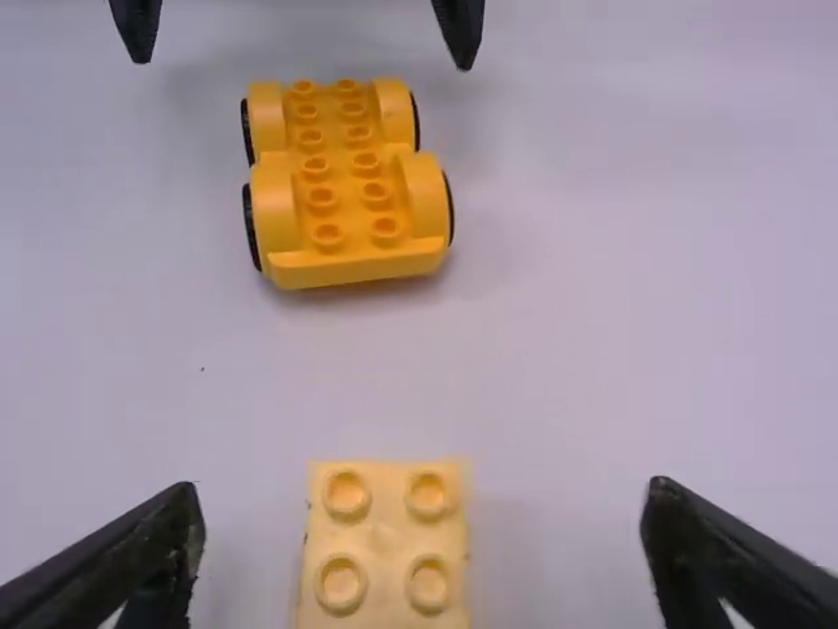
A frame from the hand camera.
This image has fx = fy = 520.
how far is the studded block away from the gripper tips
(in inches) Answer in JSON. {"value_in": 0.4}
